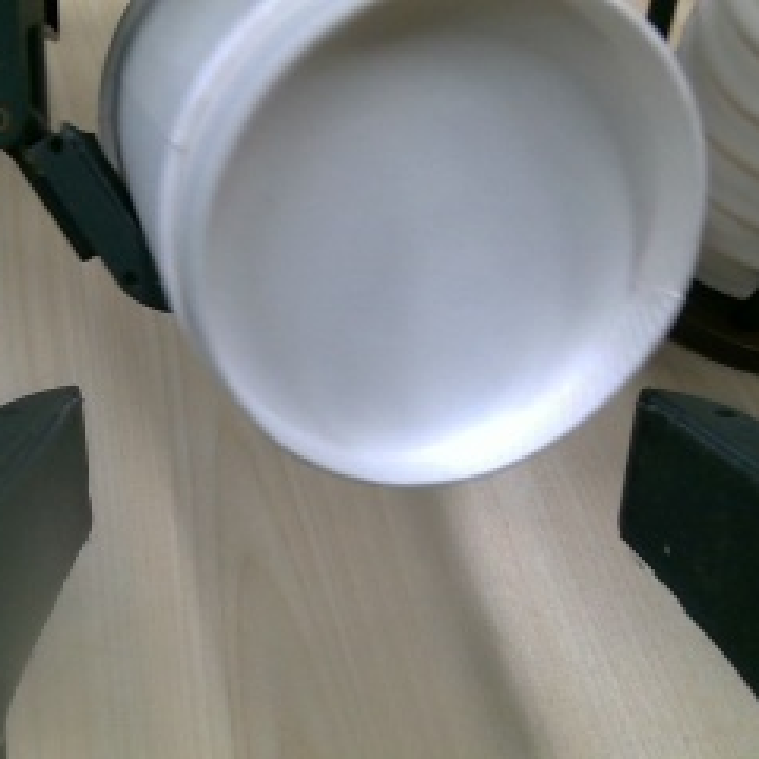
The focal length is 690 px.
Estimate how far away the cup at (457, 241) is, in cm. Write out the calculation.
True span: about 6.6 cm
Endpoints: (150, 241), (700, 241)
Span in the image = 700 - 150 = 550 px
Depth = focal length * true span / span in the image = 690 * 6.6 / 550 = 8.3 cm
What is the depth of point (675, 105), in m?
0.07
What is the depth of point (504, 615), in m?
0.17
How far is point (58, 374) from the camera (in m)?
0.22
